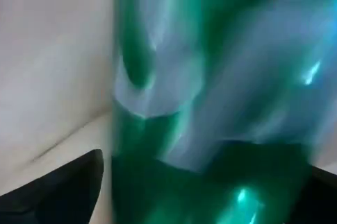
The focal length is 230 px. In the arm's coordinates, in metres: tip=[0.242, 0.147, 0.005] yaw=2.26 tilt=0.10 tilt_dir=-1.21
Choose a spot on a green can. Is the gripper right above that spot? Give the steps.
Green can: at (209, 139)
Where the gripper would land: (189, 157)
Offset right in the picture ≈ 0.009 m
Offset up in the picture ≈ 0.009 m
Picture right, in the arm's axes = (cos(yaw), sin(yaw)) = (cos(2.26), sin(2.26)) = (-0.636, 0.772)
Picture up, in the arm's axes = (-sin(yaw), cos(yaw)) = (-0.772, -0.636)
Move = offset right × picture right + offset up × picture up = 0.009 × (-0.636, 0.772) + 0.009 × (-0.772, -0.636) = (-0.013, 0.001) m
Target = tip + move = (0.242, 0.147) + (-0.013, 0.001) = (0.229, 0.148) m
Distance to move = √((-0.013)² + 0.001²) = 0.013 m
Lined up (within 0.02 m)? 0.013 < 0.02, so yes
